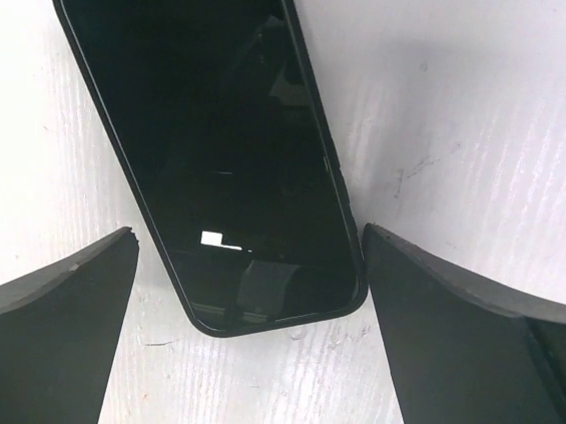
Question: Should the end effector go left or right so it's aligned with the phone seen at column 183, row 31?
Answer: left

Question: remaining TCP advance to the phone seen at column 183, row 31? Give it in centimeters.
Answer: about 4.3 cm

